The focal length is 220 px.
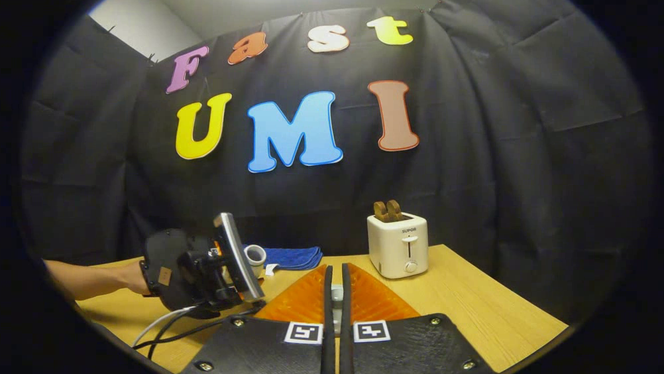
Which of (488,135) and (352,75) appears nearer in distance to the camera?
(488,135)

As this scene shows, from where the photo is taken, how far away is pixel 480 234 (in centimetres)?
63.2

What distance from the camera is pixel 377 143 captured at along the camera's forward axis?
0.732 meters

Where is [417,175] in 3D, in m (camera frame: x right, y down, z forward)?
(0.309, -0.045, 0.722)

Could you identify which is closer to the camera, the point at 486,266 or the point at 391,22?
the point at 486,266

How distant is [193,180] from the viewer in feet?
2.472

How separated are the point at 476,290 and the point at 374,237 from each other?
0.313m

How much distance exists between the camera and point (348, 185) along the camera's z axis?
72.9 cm

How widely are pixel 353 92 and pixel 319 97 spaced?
138 mm

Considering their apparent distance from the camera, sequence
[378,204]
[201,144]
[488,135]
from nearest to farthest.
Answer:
[378,204], [488,135], [201,144]

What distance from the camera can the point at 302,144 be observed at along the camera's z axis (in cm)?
73.9

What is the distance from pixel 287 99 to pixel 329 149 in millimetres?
305

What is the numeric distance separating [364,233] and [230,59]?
1.182m

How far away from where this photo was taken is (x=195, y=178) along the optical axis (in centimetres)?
75.3

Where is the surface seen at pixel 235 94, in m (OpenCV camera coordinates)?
(-0.437, -0.466, 0.796)

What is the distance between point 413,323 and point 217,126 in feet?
3.036

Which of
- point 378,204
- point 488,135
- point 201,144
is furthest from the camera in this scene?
point 201,144

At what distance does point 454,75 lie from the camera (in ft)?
2.222

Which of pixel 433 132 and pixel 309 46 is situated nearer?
pixel 433 132

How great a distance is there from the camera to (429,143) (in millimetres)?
720

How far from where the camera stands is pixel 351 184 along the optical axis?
729 mm

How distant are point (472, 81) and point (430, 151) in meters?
0.434

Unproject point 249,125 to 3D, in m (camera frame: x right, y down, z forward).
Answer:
(-0.329, -0.273, 0.762)
